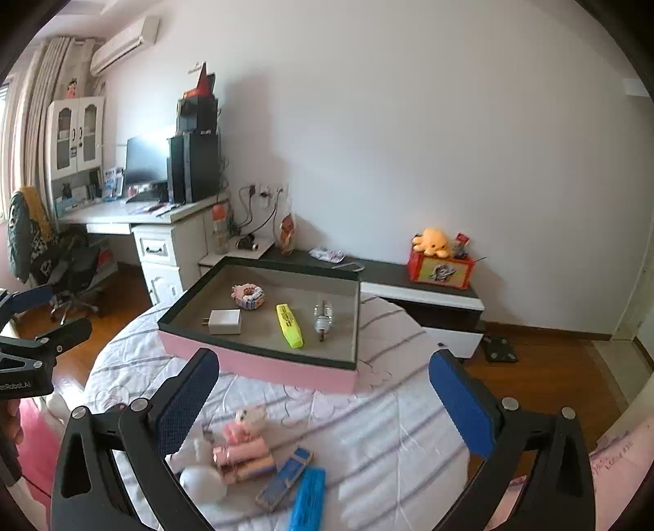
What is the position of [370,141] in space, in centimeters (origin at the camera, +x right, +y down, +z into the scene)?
(25.1, -70.4, 113.4)

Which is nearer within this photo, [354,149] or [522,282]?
[354,149]

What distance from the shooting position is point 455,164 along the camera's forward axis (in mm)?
1095

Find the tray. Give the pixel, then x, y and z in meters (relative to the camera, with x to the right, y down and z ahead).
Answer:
[261,368], at (-0.074, 0.108, 0.290)

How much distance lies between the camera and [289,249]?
54.47 inches

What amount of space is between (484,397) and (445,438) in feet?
0.77

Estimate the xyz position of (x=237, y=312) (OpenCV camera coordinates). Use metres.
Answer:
(-0.133, 0.051, 0.380)

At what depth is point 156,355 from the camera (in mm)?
306

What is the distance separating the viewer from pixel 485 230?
121.2 cm

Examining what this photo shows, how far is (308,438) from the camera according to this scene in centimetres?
23.3

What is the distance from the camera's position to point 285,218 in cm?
132.4

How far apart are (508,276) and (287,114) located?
1.63 m

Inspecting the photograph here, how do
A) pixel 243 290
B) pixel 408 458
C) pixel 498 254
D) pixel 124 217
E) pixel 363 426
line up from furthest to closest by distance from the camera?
pixel 498 254 → pixel 124 217 → pixel 243 290 → pixel 363 426 → pixel 408 458

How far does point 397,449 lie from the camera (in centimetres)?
22.0

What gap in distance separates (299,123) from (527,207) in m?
1.41

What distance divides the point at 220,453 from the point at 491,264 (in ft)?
5.26

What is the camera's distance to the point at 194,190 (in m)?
1.09

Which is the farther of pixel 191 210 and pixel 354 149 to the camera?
pixel 354 149
